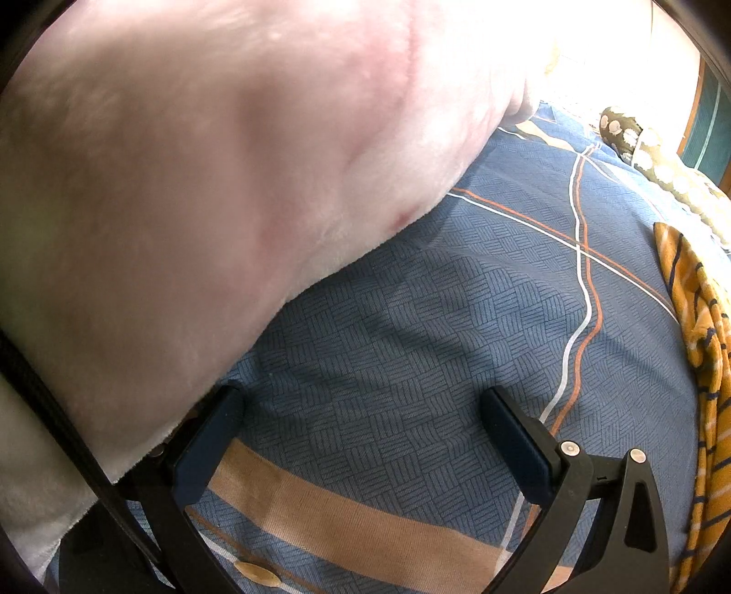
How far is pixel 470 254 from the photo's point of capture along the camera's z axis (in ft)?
0.439

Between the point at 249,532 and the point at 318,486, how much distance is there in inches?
1.28

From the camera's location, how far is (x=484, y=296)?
4.72 inches

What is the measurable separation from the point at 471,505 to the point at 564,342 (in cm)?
8.4

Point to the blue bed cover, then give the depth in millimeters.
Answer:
[411,329], 110 millimeters

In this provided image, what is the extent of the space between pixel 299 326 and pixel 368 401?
4.1 cm

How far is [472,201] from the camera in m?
0.162

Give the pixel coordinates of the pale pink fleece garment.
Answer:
[192,192]

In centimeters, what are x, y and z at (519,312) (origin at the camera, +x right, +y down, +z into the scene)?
(7.2, 0.3, 11.5)

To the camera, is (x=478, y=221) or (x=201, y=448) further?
(x=478, y=221)

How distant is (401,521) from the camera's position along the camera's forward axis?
7.1 centimetres

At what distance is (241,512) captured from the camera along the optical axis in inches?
2.88

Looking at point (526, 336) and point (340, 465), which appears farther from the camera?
point (526, 336)

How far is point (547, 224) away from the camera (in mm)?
155

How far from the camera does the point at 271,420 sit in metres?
0.093

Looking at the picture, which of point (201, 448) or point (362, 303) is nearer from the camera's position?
point (201, 448)

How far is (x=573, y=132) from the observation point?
11.11 inches

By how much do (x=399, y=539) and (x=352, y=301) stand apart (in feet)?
0.304

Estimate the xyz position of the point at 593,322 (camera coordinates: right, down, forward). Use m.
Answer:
(0.121, 0.008, 0.111)
